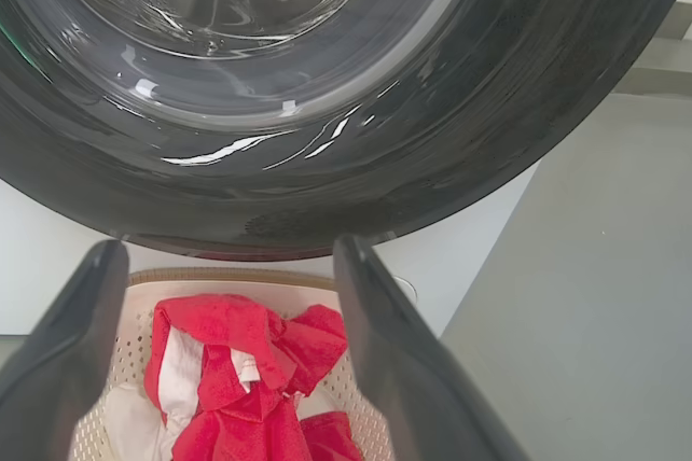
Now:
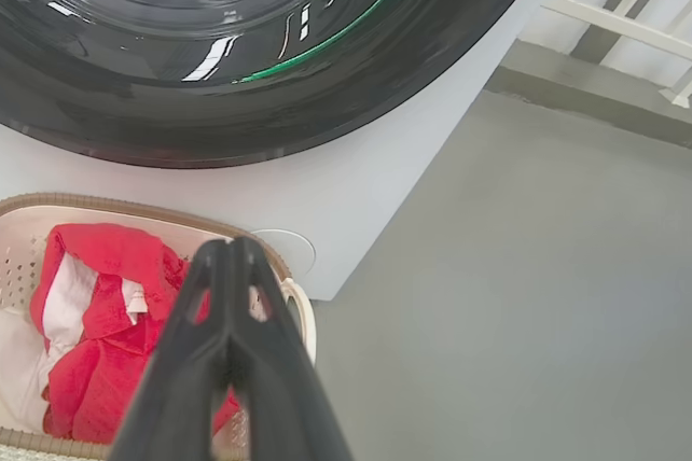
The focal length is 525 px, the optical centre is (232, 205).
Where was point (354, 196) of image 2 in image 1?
[449, 234]
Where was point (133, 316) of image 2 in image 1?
[246, 384]
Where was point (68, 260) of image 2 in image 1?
[175, 333]
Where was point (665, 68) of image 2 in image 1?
out of view
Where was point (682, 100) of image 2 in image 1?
out of view
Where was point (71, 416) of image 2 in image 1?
out of view
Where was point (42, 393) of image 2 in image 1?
out of view
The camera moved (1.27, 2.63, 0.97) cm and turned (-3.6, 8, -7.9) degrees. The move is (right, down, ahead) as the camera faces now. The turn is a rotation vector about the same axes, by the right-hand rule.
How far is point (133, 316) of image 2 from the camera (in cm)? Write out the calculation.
Same point in image 1: (246, 384)
Lens distortion: small
Without the rotation = (246, 384) rotated by (3.6, -8, 7.9) degrees = (151, 345)
Parallax in y = 345 - 316 = 29 px
Pixels from centre = 345 - 205 = 140 px
Depth = (focal length · move down - pixels from centre · move ahead) / parallax = (525 · 2.63 - 140 · 0.97) / 29 = (1380.75 - 135.8) / 29 = 1244.95 / 29 = 42.9 cm
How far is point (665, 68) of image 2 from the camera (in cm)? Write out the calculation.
Same point in image 1: out of view, so can't triangulate
Depth ≈ 150.5 cm
